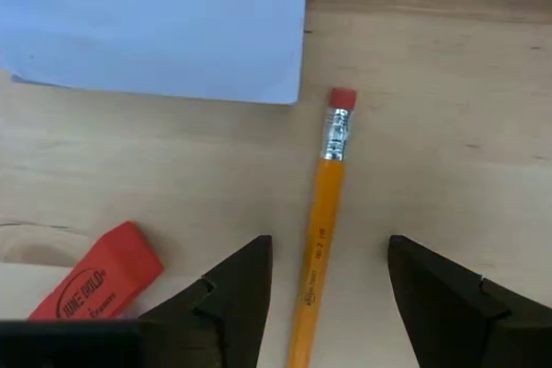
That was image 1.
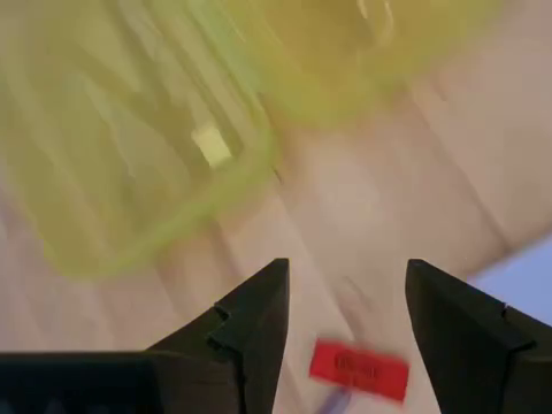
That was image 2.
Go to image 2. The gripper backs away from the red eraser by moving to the left.
